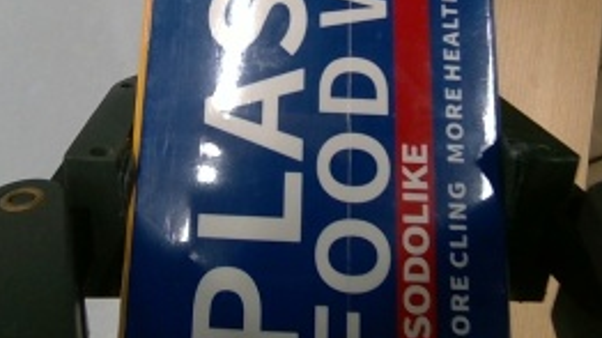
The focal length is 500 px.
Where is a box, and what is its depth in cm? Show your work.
Position in the image: (320, 267)
Opposite edges: (141, 101), (495, 101)
Apparent span = 495 − 141 = 354 px
True span ≈ 5.5 cm
Distance from the camera = focal length × true span ÷ apparent span = 500 × 5.5 ÷ 354 = 7.8 cm
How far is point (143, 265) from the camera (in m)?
0.073
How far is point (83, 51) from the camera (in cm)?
19.0
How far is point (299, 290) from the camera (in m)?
0.072
